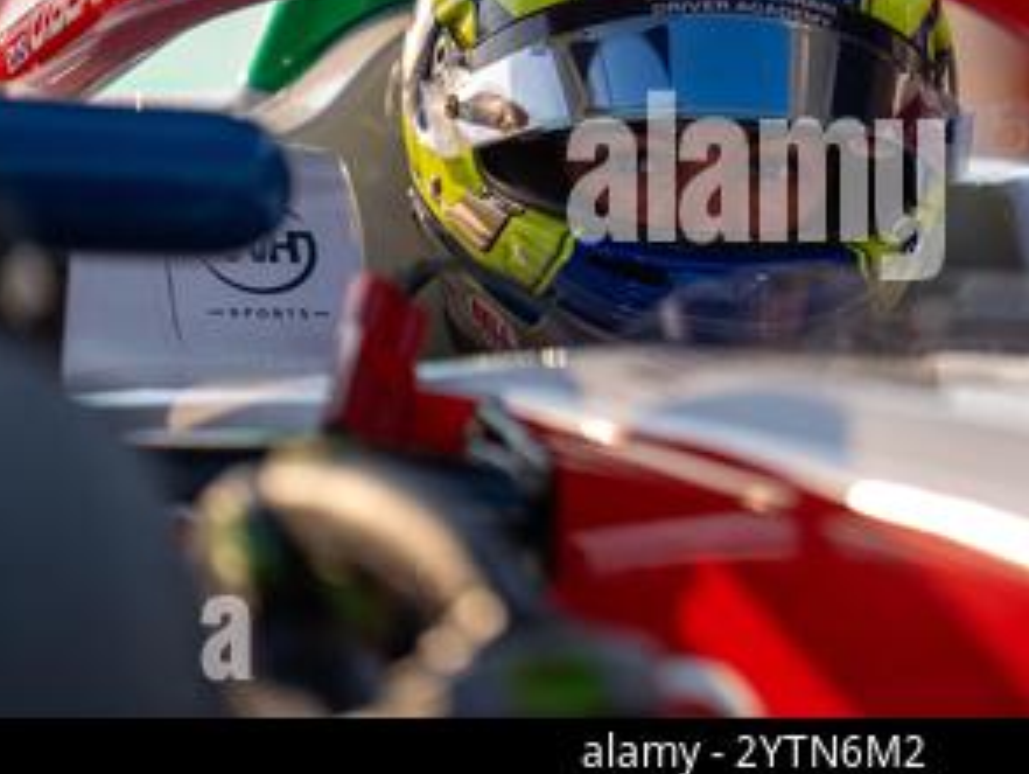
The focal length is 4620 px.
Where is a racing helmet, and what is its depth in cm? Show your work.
Pixel: (631, 78)
Edge pixels: (414, 183), (946, 50)
Size in the image = sqrt((946 - 414)^2 + (183 - 50)^2) = 548 px
True size ≈ 26.3 cm
Depth = focal length * true size / size in the image = 4620 * 26.3 / 548 = 221.7 cm
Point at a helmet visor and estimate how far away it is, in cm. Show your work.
Pixel: (691, 75)
Edge pixels: (446, 82), (932, 68)
Size in the image = sqrt((932 - 446)^2 + (82 - 68)^2) = 486 px
True size ≈ 23.2 cm
Depth = focal length * true size / size in the image = 4620 * 23.2 / 486 = 220.5 cm
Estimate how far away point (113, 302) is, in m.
2.279
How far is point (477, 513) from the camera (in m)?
1.517
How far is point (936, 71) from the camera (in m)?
2.303
